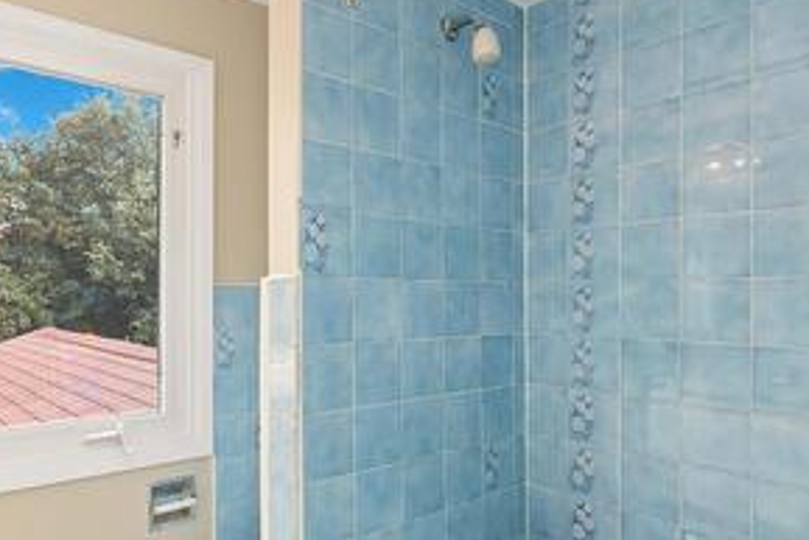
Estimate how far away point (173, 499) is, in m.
1.99
